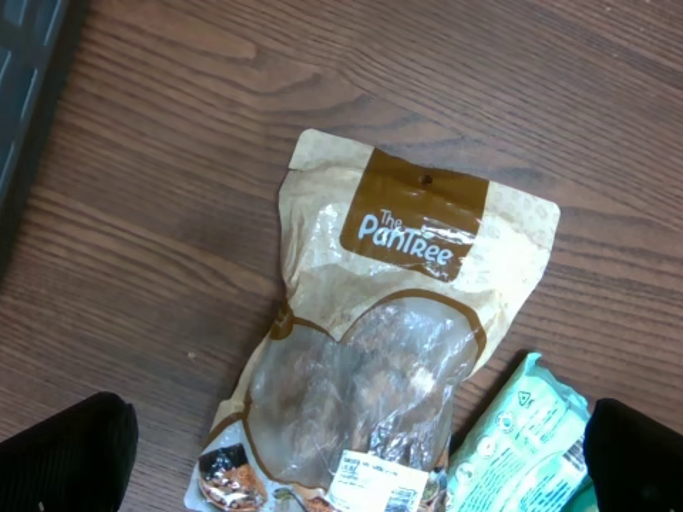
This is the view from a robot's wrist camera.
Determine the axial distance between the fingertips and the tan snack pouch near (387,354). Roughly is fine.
roughly 0.13 m
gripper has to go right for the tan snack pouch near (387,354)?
yes
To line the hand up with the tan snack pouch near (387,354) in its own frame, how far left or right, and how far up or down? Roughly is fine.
0.02 m right, 0.08 m down
